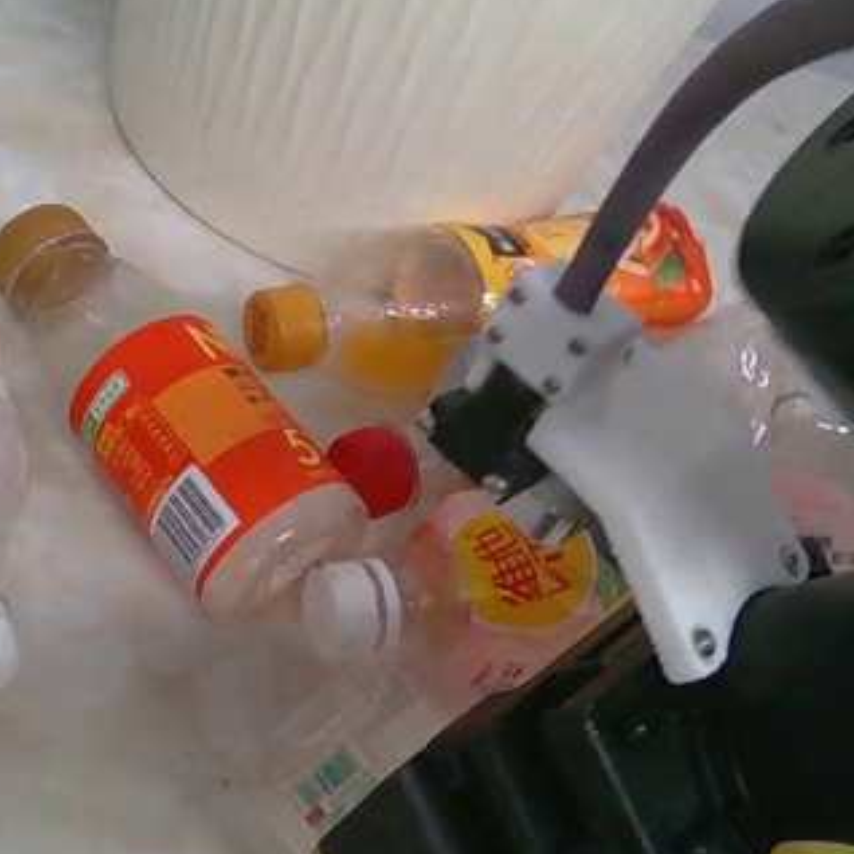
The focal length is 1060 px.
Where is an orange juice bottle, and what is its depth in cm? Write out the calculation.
Pixel: (240, 500)
Edges: (93, 456), (230, 346)
Size in the image = sqrt((230 - 93)^2 + (456 - 346)^2) = 176 px
Physical size: about 5.5 cm
Distance from the camera = focal length * physical size / size in the image = 1060 * 5.5 / 176 = 33.1 cm
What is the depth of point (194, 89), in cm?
40.1
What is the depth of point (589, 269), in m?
0.173
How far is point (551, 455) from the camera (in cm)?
18.2
